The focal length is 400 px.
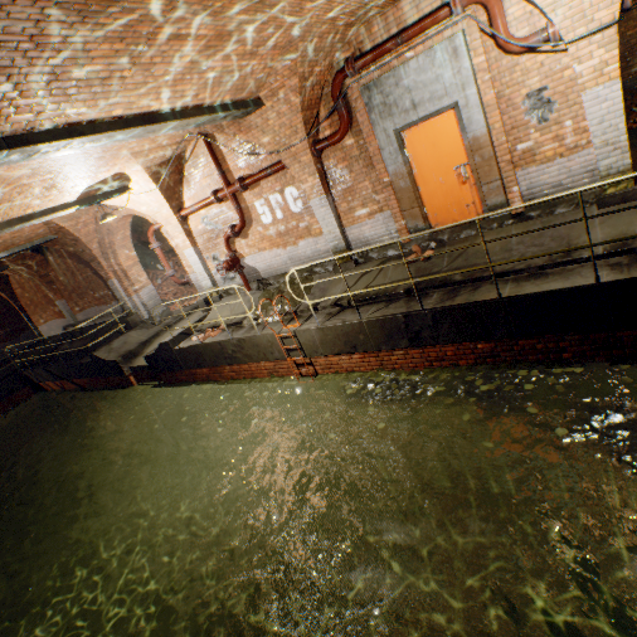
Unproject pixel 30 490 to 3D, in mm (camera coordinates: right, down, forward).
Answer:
(-12892, 7662, 18045)

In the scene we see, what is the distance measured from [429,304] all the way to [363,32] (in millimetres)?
5125

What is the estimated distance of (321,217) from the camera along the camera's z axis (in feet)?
30.8

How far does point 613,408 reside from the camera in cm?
624

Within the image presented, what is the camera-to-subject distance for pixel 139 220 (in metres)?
19.9

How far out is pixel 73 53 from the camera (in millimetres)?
3733

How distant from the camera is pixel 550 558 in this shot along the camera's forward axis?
286 inches

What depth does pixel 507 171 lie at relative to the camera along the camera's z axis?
23.5 ft

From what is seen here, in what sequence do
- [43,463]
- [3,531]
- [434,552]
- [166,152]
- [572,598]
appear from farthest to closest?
[43,463] > [3,531] > [166,152] > [434,552] > [572,598]

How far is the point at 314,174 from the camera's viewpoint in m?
8.88

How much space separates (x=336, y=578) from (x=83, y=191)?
34.3 ft

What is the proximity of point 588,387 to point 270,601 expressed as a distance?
26.3 ft

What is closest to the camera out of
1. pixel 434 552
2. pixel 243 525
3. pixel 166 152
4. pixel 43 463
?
pixel 434 552

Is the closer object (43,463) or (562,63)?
(562,63)

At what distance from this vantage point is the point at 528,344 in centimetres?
638

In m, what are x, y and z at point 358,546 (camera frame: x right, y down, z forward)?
(0.89, 5.14, 9.22)

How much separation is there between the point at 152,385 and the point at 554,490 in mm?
11246

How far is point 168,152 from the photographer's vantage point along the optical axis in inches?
394

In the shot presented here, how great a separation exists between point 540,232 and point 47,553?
60.6ft

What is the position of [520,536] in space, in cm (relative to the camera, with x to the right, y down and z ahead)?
(378, 408, 770)

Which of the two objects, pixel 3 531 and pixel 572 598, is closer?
pixel 572 598

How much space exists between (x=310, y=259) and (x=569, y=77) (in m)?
6.29

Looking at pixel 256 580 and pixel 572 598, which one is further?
pixel 256 580
